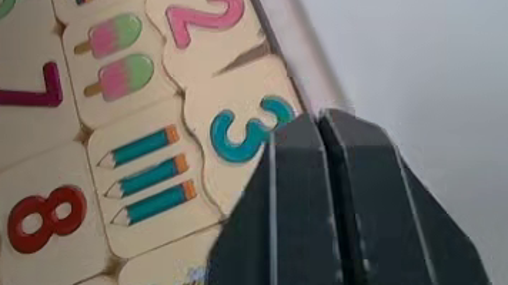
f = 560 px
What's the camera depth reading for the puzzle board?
151 millimetres
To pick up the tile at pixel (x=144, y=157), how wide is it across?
27 millimetres
